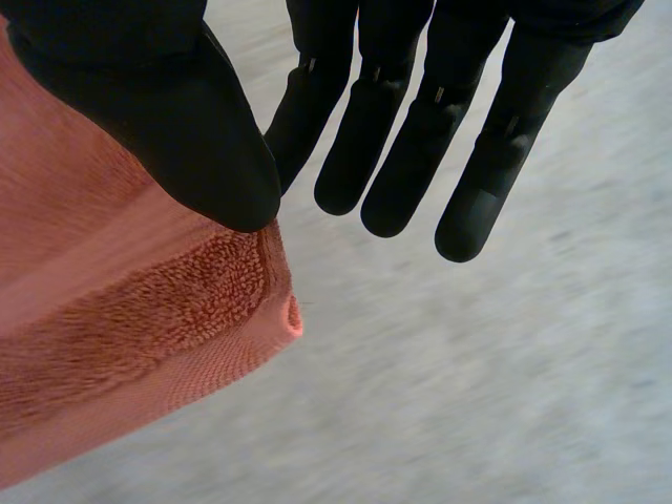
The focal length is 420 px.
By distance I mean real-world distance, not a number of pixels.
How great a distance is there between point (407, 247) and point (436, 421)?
23.3 cm

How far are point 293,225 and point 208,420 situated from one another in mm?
257

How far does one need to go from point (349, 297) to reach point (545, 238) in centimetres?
32.6

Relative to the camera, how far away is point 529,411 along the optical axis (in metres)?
0.572

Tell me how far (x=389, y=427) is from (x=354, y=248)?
234mm

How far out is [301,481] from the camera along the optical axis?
1.598ft

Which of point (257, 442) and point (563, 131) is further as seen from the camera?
point (563, 131)

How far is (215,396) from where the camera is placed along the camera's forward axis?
1.585 ft

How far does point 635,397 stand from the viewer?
61.5 centimetres

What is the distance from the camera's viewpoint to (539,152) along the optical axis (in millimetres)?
655

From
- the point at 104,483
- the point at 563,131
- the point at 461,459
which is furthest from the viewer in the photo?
the point at 563,131

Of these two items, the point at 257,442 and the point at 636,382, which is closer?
the point at 257,442

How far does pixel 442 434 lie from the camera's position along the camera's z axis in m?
0.538

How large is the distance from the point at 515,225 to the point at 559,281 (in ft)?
0.357

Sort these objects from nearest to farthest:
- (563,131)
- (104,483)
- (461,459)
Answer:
(104,483) < (461,459) < (563,131)

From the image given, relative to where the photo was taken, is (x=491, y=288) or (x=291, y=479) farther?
(x=491, y=288)

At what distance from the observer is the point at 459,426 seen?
54.5 cm

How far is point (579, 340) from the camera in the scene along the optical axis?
61.1 cm

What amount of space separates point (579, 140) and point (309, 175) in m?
0.466

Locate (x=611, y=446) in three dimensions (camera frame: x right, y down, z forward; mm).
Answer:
(403, 286, 591)

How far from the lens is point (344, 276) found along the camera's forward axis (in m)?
0.548

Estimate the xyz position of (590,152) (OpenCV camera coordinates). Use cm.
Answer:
(43.0, -16.0, 68.3)

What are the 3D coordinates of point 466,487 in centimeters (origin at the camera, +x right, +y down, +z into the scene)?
(17.4, 31.0, 53.1)
